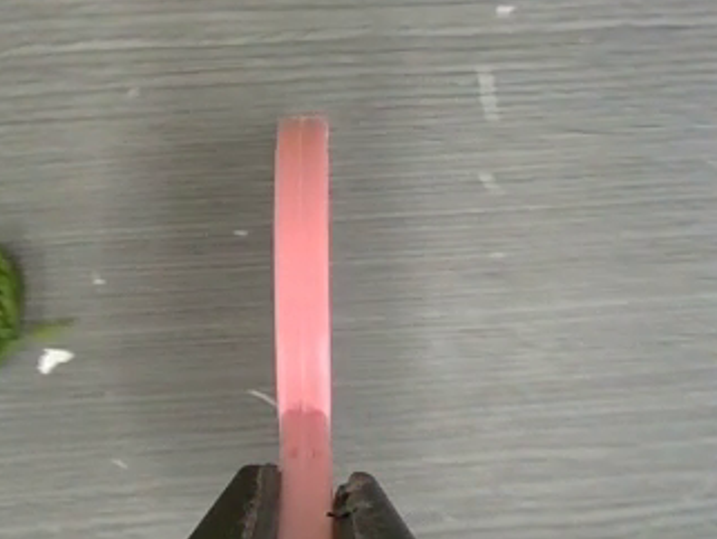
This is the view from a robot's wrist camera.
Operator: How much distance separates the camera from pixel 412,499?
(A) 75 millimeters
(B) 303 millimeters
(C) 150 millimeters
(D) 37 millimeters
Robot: B
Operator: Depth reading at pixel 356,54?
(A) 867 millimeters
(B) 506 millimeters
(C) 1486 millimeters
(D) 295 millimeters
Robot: D
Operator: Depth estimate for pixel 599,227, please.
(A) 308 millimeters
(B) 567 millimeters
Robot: A
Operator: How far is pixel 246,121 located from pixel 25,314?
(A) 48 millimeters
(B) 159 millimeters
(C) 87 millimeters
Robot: C
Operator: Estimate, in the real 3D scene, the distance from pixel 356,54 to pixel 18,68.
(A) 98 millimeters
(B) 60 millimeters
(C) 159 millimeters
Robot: A
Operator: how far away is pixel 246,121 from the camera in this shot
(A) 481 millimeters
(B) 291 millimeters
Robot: B
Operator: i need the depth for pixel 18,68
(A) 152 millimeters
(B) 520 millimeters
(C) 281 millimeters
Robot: C
